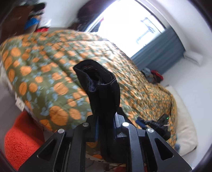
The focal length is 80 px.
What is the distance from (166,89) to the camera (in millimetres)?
1436

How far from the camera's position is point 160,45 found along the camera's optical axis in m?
1.828

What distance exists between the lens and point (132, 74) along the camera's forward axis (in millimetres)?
1170

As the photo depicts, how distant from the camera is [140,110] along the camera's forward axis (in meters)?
0.629

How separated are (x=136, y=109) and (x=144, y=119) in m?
0.149

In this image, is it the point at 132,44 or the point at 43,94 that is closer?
the point at 43,94

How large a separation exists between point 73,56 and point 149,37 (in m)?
2.801

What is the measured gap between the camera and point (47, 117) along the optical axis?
16.4 centimetres

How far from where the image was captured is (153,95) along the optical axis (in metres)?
1.237

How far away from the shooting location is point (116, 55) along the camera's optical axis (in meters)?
1.119

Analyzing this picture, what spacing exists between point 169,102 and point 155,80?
1357mm

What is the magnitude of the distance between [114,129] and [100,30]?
335.9cm

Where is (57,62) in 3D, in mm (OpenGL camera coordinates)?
(-211, 111, -305)

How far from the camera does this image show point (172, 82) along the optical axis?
1.797 m

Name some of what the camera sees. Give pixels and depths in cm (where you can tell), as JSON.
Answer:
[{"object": "pants", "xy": [102, 90]}, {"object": "olive-green quilt", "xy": [43, 74], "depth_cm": 22.1}, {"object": "bed", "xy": [55, 63], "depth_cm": 29.7}, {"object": "cream pillow", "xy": [185, 125]}]

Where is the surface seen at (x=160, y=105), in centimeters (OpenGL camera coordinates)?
(89.3, -29.5, -109.0)

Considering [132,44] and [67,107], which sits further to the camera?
[132,44]

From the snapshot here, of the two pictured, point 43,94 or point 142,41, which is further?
point 142,41
